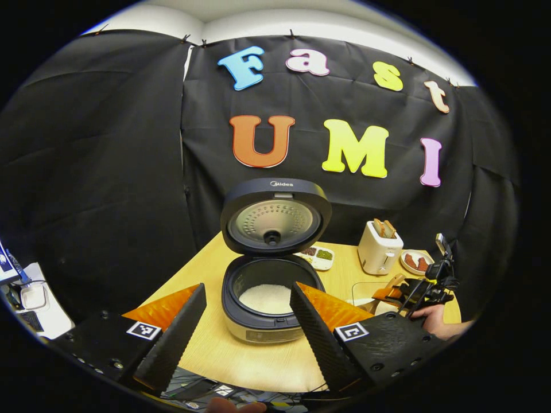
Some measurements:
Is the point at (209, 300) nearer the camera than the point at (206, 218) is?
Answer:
Yes.
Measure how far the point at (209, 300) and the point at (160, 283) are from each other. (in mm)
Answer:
596
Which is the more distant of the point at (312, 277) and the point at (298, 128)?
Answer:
point at (298, 128)
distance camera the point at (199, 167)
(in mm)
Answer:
868
